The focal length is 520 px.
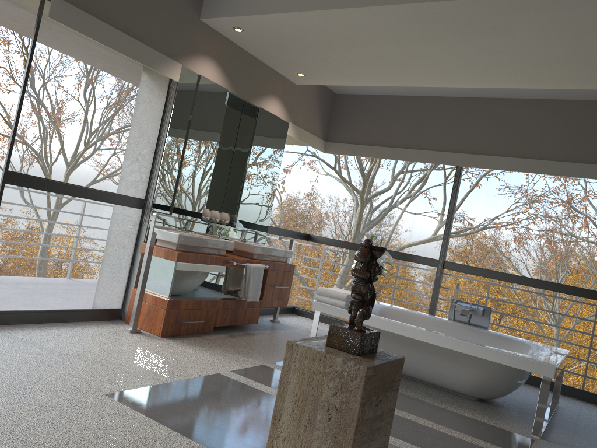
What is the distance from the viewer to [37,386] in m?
2.69

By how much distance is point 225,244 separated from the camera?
15.9 ft

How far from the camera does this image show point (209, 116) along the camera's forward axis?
4947mm

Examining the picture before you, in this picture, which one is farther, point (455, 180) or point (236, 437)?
point (455, 180)

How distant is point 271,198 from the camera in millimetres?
6038

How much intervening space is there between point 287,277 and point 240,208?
36.3 inches

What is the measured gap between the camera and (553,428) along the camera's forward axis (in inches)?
152

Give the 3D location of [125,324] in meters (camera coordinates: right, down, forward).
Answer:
(-1.49, 0.90, 4.44)

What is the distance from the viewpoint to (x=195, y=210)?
497 centimetres

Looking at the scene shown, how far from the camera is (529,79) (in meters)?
4.54

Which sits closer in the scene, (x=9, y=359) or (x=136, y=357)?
(x=9, y=359)

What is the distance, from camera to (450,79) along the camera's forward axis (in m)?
4.93

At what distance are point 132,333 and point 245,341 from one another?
103 cm

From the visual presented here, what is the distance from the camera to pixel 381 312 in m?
5.26

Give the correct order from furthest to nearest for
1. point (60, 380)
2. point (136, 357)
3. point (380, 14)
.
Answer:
point (380, 14)
point (136, 357)
point (60, 380)

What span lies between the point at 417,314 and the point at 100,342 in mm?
3046

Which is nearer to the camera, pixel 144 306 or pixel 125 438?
pixel 125 438

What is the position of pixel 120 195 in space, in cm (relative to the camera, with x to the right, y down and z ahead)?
(-150, -19, 434)

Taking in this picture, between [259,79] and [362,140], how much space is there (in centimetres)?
173

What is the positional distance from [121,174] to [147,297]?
420 cm

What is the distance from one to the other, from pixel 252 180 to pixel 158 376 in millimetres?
2820

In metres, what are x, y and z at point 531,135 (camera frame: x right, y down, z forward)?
(2.52, -0.91, 5.59)

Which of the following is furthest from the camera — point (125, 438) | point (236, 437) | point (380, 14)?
point (380, 14)
